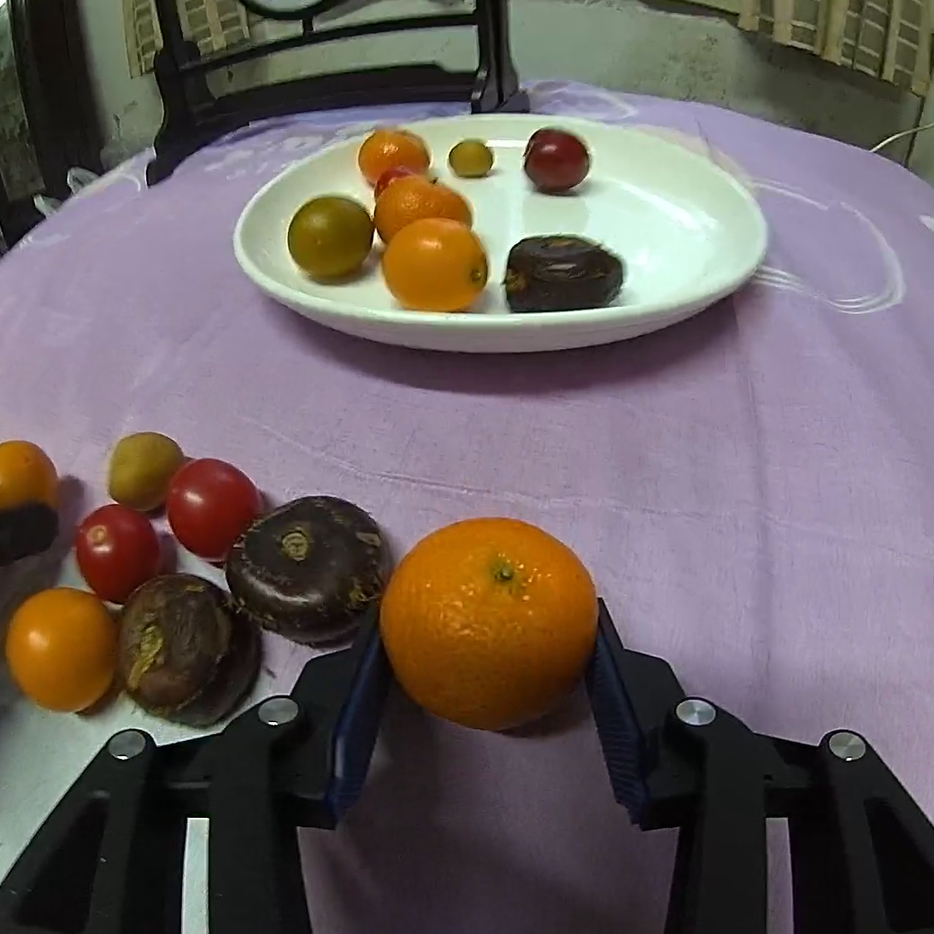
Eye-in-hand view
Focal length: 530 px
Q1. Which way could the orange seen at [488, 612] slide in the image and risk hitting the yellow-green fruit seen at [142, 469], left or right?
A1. left

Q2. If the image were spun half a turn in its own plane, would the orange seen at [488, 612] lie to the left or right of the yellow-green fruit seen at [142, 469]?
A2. left

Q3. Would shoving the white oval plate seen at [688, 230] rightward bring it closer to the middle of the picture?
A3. no

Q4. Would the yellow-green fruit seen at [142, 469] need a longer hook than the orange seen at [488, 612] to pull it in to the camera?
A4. yes

